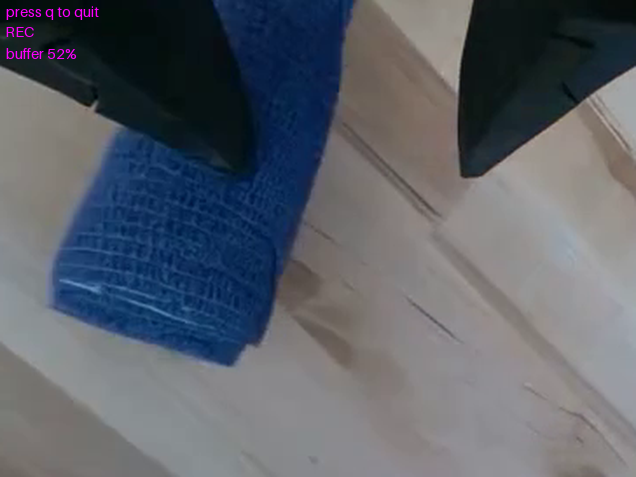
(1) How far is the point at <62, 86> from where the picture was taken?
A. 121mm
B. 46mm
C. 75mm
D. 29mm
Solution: C
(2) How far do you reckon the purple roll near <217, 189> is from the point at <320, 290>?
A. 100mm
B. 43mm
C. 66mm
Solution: B
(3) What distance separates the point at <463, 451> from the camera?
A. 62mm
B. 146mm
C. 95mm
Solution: B
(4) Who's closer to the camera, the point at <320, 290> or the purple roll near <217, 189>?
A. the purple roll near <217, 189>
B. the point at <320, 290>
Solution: A
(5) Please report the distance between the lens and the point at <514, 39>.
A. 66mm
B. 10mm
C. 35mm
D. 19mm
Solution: A
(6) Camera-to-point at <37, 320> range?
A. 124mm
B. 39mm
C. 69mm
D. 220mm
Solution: A
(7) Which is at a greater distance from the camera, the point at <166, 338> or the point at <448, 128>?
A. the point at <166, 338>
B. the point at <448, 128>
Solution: B
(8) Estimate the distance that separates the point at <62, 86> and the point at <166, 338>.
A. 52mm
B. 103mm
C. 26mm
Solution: A
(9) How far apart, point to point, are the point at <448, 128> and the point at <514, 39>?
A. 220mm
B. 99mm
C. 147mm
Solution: B
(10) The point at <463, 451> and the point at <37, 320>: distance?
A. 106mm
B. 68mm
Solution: A
